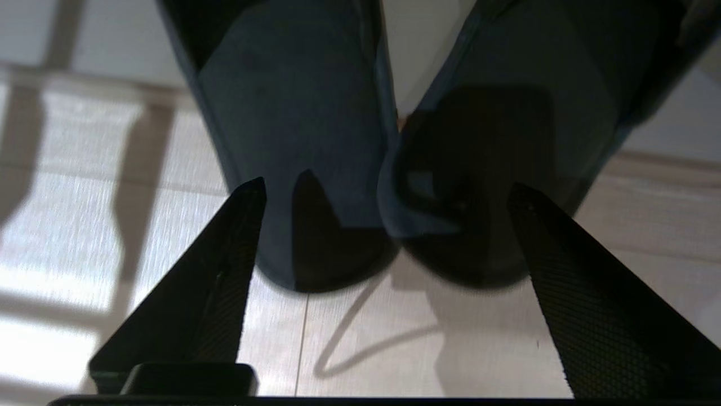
### How far is point <192, 115> from me, looking through this camera (metres)?
~0.243 m

